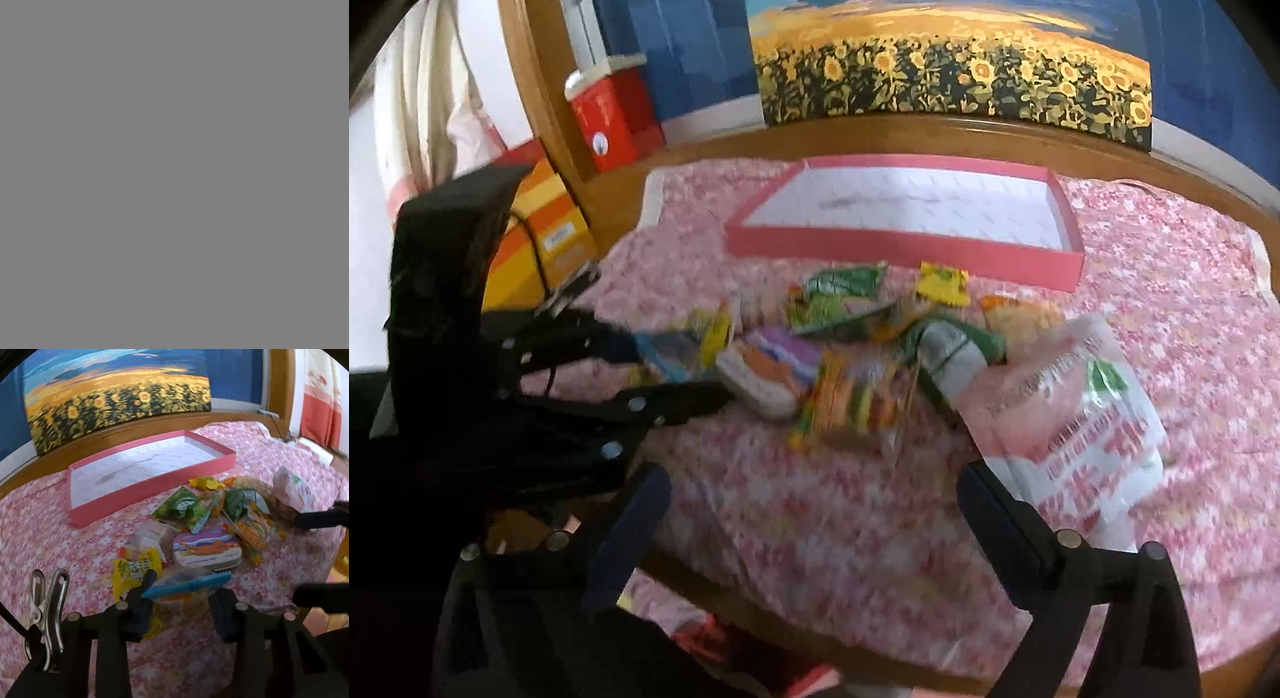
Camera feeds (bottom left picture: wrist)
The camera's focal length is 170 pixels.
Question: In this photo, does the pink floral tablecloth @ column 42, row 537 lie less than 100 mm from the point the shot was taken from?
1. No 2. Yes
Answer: 1.

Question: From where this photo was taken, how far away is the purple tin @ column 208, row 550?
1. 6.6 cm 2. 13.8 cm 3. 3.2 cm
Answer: 2.

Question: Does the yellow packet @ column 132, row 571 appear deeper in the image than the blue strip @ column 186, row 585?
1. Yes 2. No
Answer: 1.

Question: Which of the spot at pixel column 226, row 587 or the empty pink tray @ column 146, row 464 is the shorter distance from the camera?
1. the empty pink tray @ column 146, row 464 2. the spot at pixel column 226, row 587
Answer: 2.

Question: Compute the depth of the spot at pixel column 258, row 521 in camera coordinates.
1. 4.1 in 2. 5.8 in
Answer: 2.

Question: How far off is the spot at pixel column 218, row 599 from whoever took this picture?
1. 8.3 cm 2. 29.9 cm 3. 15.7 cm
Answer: 1.

